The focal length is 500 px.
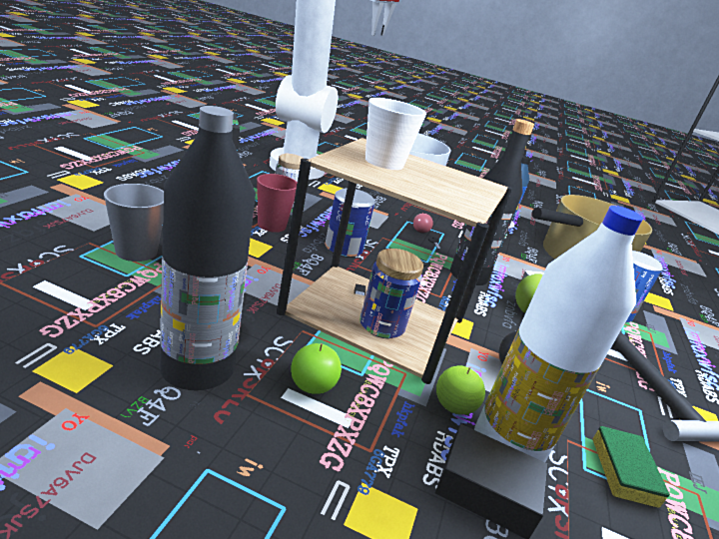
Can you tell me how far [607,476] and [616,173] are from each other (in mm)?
1723

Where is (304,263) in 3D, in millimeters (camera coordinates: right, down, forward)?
(-97, -12, 878)

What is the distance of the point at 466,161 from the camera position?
5.525 ft

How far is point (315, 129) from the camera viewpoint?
1.183m

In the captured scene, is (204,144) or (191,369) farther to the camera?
(191,369)

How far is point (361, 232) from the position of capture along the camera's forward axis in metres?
0.906

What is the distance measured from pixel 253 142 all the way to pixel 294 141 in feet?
0.777

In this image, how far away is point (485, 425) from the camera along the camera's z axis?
584 millimetres

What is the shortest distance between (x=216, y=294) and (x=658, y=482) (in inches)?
21.12

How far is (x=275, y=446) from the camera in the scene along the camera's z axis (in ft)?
1.763

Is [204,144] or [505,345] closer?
[204,144]

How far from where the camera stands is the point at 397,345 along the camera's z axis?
72.1cm

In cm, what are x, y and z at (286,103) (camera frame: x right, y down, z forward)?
(-16.9, -38.3, 114.8)

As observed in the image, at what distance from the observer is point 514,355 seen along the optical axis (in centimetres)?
53.8

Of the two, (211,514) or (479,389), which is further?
(479,389)

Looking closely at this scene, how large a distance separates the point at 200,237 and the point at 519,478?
40.2 centimetres

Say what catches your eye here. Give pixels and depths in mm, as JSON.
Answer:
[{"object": "bottle", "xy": [563, 338], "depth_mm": 485}, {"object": "cup", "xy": [275, 201], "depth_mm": 912}, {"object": "hammer", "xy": [677, 403], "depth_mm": 719}]

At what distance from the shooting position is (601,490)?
579 mm
